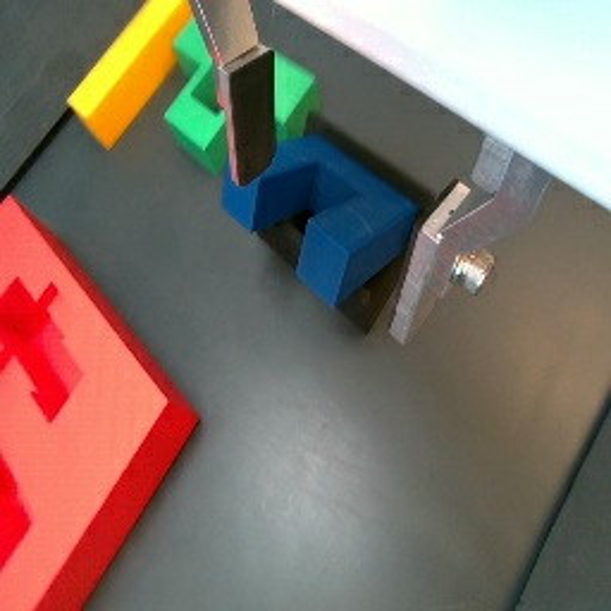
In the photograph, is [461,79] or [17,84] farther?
[17,84]

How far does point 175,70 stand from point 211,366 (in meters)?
0.27

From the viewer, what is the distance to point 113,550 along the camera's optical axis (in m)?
0.27

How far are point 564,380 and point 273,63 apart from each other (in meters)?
0.24

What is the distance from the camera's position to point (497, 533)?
234 mm

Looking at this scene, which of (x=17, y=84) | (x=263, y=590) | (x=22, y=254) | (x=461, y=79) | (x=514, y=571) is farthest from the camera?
(x=17, y=84)

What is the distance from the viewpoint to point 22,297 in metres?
0.31

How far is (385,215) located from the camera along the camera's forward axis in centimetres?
24.8

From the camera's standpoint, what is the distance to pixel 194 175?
1.204ft

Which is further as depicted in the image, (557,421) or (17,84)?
(17,84)

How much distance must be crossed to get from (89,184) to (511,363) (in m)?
0.41

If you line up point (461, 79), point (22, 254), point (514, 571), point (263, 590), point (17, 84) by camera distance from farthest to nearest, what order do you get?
point (17, 84), point (22, 254), point (263, 590), point (514, 571), point (461, 79)

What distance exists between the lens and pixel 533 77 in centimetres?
6.0

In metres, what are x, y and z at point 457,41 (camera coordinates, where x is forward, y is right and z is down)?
(0.067, 0.029, -0.036)

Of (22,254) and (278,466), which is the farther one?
(22,254)

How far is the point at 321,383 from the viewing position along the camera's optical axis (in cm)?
28.4

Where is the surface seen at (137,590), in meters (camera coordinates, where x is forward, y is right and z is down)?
(0.266, -0.116, 0.152)

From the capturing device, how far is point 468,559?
0.23m

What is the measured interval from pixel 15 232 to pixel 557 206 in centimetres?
44.3

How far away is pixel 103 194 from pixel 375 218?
29.3cm

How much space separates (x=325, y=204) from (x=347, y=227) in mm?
66

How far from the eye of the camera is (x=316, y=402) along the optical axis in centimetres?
28.0

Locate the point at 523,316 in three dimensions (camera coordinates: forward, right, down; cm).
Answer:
(26.9, 16.3, 0.4)
